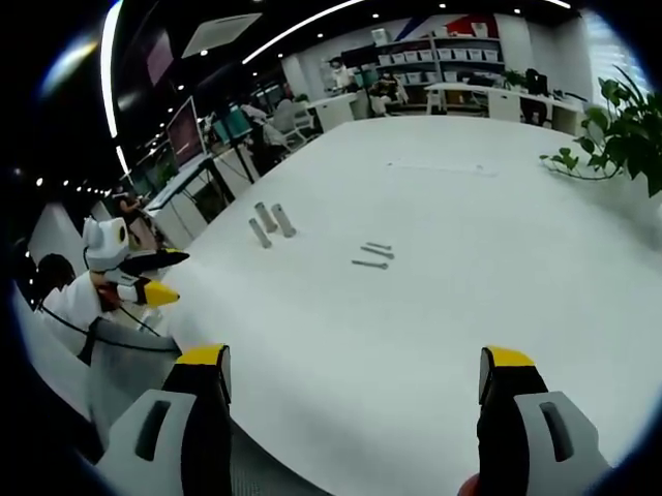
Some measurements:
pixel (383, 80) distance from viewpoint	3162 millimeters
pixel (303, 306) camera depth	282 millimeters
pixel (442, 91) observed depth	3210 millimeters
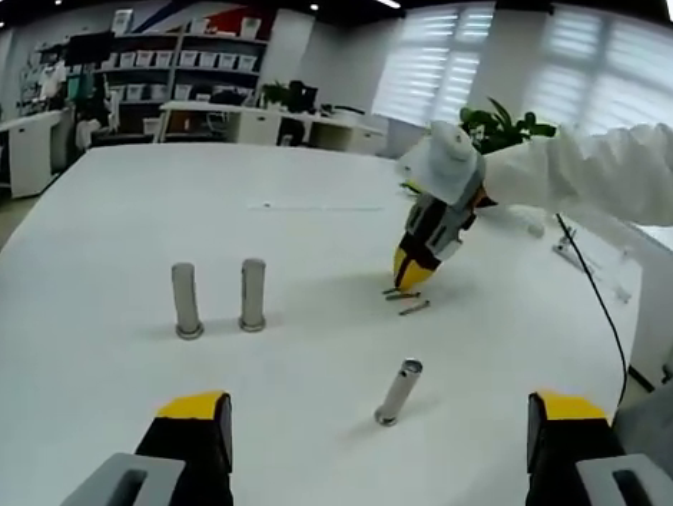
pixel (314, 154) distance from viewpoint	1066 millimeters
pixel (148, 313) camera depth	245 millimeters
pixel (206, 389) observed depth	197 millimeters
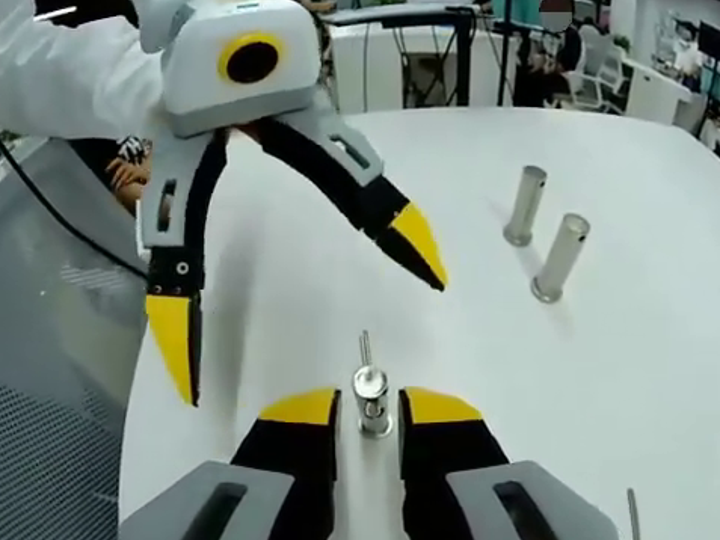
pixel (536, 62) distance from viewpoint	1571 millimeters
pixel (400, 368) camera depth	182 millimeters
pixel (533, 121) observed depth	432 millimeters
